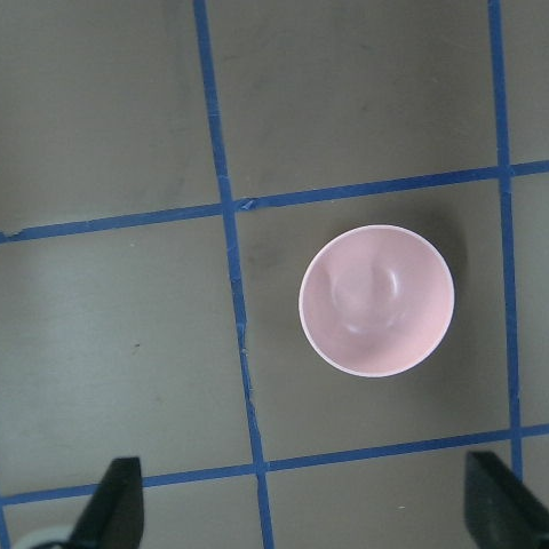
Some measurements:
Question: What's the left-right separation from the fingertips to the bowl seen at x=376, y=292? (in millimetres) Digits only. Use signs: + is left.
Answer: -85

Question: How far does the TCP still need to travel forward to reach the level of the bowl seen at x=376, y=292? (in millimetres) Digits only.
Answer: 301

